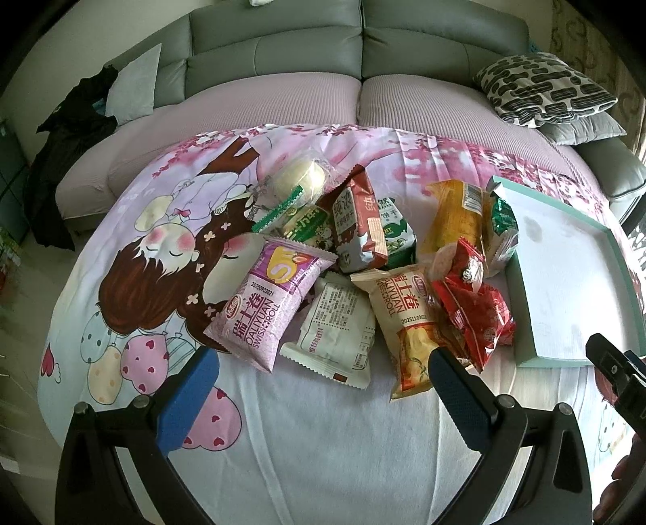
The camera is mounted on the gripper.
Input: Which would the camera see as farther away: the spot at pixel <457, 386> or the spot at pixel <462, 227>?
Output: spot at pixel <462, 227>
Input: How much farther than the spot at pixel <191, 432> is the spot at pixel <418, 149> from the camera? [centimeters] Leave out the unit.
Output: 17.5
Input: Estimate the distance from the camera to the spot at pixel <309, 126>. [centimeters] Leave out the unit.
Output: 37.7
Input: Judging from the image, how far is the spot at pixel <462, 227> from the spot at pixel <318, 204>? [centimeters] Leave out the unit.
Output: 13.6
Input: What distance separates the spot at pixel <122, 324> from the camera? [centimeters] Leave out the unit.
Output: 19.3
